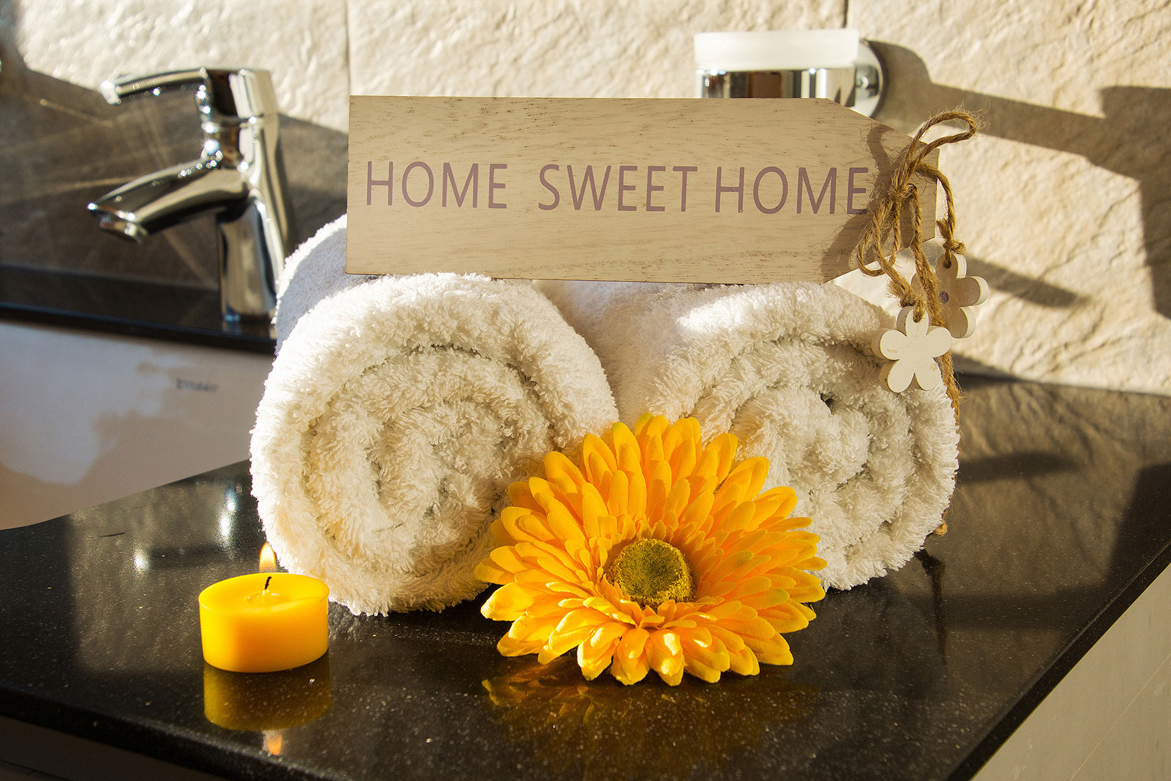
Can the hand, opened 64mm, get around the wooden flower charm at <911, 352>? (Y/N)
Y
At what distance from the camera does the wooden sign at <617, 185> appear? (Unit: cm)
39.8
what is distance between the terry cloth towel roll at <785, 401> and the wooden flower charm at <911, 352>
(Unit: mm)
42
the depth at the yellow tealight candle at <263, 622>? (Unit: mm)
355
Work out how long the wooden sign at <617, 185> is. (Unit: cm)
18.5
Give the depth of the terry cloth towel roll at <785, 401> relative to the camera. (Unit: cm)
40.0
